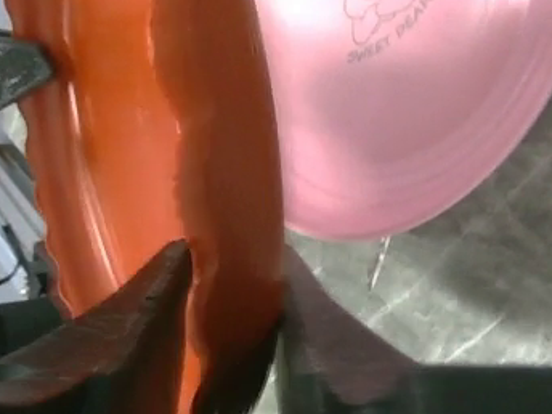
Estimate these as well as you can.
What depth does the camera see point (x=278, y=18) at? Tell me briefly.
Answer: Approximately 30.4 centimetres.
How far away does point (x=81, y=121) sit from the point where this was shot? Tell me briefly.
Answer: Point (x=81, y=121) sits about 21.9 centimetres away.
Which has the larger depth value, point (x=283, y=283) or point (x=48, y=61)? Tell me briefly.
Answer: My answer is point (x=48, y=61).
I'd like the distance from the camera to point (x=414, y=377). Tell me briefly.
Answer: Looks like 3.5 centimetres.
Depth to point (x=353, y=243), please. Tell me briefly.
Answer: Around 27.5 centimetres.
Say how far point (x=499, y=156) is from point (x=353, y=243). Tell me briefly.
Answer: approx 9.3 centimetres
